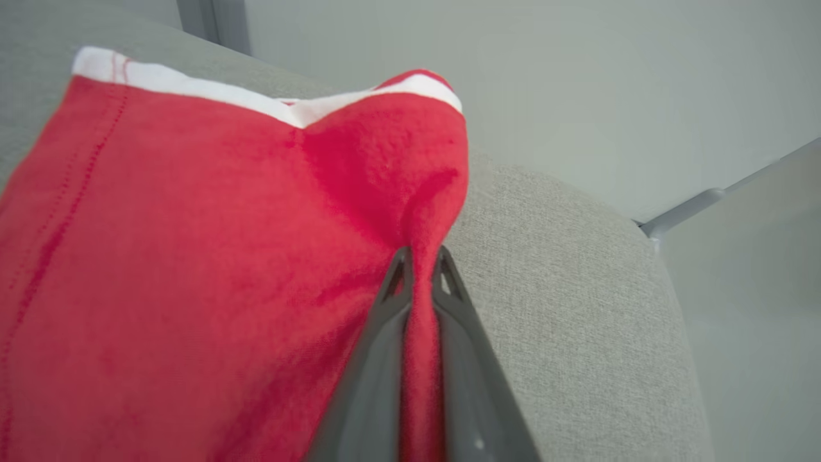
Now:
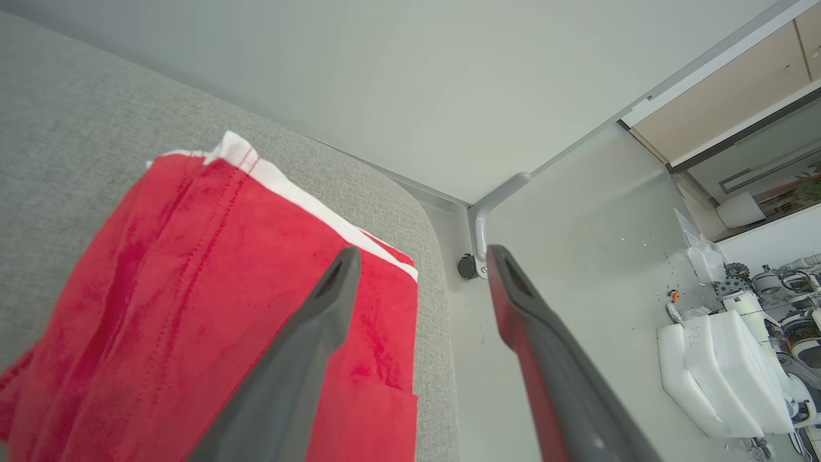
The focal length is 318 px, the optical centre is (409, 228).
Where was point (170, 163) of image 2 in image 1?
moved
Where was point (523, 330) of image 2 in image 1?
on the gripper
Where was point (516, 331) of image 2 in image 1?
on the gripper
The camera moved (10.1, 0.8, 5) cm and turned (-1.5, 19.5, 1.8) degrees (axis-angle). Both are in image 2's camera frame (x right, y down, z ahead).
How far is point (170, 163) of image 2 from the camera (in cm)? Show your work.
Same point in image 1: it moved, so can't triangulate
Estimated depth ≈ 13.5 cm
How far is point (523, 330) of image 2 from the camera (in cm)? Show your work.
Same point in image 1: it moves with the camera, so can't triangulate
Estimated depth ≈ 7.8 cm
